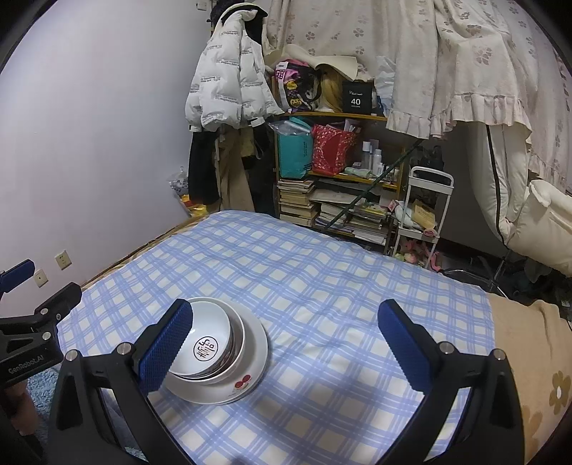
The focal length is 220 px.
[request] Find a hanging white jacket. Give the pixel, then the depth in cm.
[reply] (229, 72), 77.9 cm
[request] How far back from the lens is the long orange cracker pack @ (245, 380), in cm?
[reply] Long orange cracker pack not found
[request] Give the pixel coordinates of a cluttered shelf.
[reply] (336, 172)
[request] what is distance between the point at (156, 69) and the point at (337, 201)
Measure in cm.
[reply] 137.8 cm
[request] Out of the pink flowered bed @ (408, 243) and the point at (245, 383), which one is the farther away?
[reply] Not visible
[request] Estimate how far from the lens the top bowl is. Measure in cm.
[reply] 27.2 cm
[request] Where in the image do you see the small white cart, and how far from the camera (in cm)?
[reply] (422, 215), 80.2 cm
